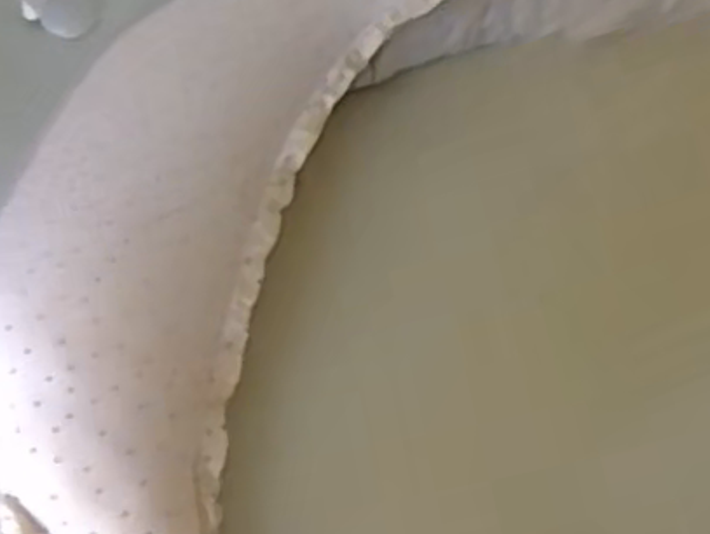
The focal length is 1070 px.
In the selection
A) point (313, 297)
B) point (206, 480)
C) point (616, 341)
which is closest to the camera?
point (206, 480)

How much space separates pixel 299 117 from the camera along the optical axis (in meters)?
1.11

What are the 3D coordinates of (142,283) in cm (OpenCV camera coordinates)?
(-18.9, 1.5, 95.0)

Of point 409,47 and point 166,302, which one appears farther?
point 409,47

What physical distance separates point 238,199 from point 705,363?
1.743ft

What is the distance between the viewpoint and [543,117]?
128.7 centimetres

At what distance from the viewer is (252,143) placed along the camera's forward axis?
3.520 ft

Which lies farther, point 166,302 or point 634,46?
point 634,46

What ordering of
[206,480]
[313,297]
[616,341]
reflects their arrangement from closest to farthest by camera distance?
[206,480] < [313,297] < [616,341]

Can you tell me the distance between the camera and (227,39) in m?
1.12

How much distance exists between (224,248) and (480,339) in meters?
0.34

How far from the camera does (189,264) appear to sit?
985mm

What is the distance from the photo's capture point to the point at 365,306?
112.9 centimetres

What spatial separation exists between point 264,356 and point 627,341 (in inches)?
17.10

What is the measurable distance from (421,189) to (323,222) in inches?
6.05

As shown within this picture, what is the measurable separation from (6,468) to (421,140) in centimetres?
59.5

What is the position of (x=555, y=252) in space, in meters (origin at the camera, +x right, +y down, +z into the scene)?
(0.239, -0.018, 1.265)

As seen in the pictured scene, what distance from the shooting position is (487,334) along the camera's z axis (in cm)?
120.4

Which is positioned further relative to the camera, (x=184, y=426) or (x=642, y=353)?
(x=642, y=353)

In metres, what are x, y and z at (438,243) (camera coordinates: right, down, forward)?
(0.095, -0.027, 1.210)

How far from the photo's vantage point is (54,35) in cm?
132.5

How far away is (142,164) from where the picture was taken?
1.01 m

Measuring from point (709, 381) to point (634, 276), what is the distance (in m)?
0.17
